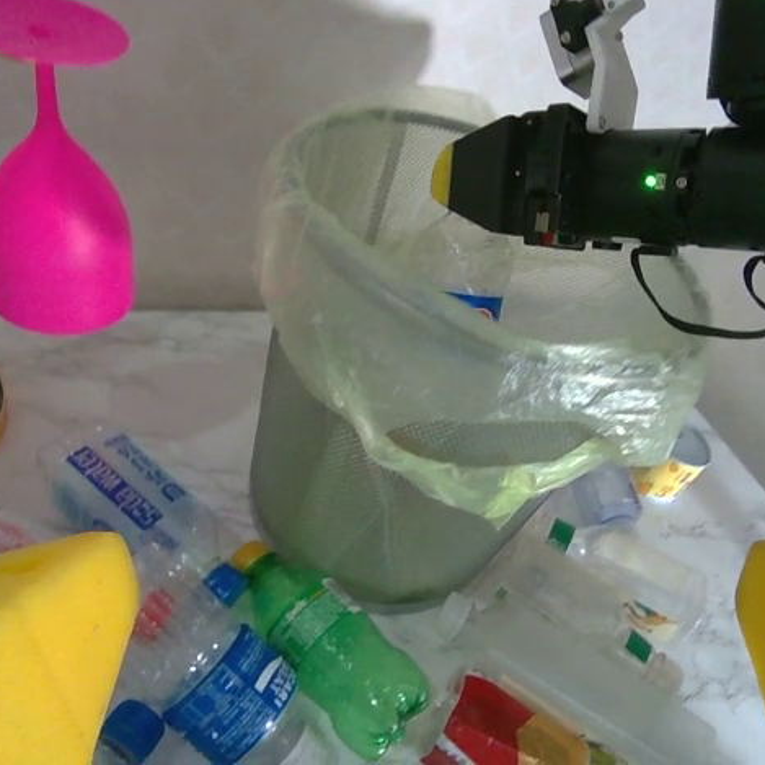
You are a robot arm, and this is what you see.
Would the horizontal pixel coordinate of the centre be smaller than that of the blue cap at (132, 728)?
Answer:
No
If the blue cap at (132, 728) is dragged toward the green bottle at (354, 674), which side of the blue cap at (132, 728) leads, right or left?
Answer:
Right
